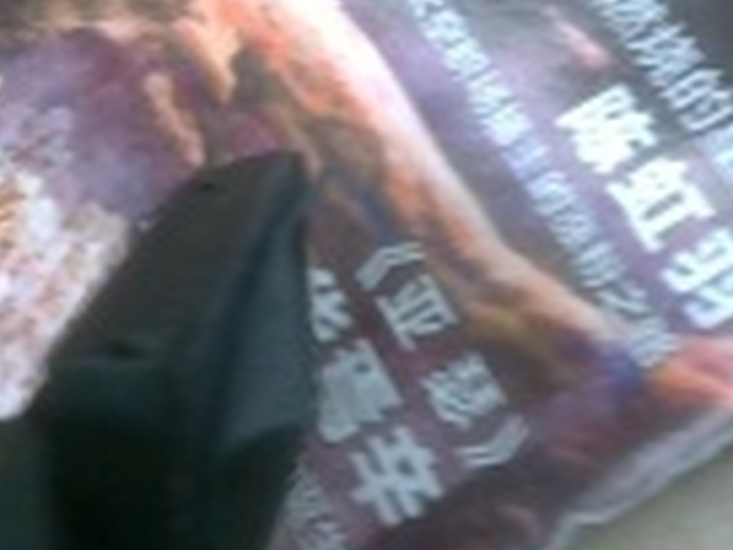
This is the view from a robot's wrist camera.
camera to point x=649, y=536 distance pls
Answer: Roughly 102 mm.
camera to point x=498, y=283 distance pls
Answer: Roughly 110 mm.
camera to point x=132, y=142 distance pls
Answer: Roughly 120 mm.
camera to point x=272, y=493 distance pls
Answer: Roughly 82 mm.
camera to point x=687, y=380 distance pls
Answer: Roughly 105 mm.
